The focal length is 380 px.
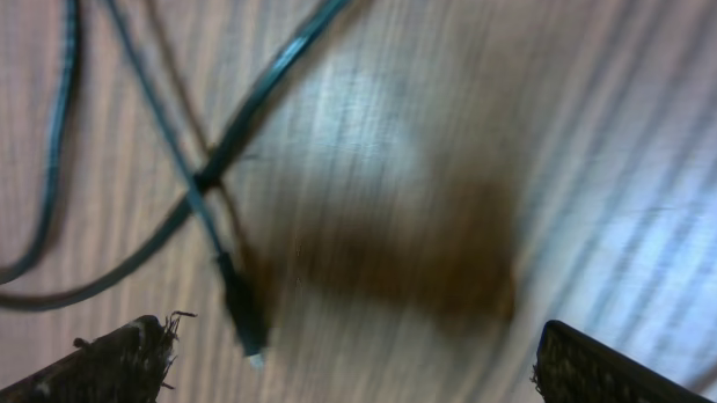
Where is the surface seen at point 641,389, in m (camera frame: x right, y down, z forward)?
(0.047, 0.031, 0.062)

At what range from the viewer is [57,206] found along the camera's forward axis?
138mm

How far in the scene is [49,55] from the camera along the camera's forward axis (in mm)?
122

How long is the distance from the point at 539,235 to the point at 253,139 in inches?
3.42

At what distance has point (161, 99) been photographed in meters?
0.117

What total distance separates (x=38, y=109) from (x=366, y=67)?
11.6 cm

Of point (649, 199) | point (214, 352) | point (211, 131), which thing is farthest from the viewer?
point (214, 352)

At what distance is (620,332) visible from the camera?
10.5 centimetres

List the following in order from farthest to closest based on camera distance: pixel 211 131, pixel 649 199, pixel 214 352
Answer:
pixel 214 352
pixel 211 131
pixel 649 199

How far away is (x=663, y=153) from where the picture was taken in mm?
91

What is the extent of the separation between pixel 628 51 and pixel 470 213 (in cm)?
5.3

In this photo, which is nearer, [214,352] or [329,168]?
[329,168]

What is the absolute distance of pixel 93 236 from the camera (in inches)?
5.44

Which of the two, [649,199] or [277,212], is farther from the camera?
[277,212]

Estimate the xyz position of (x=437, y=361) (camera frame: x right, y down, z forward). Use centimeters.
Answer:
(2.5, 5.1, 12.0)

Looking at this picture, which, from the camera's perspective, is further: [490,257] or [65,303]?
[65,303]

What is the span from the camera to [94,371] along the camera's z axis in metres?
0.070

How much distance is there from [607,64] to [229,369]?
0.153 meters

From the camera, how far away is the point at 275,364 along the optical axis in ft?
0.441

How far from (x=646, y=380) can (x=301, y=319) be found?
0.094 meters

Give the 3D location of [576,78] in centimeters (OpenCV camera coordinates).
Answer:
(5.3, -3.0, 9.1)

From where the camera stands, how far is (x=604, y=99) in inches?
3.57

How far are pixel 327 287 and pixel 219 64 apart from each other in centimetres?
7.6
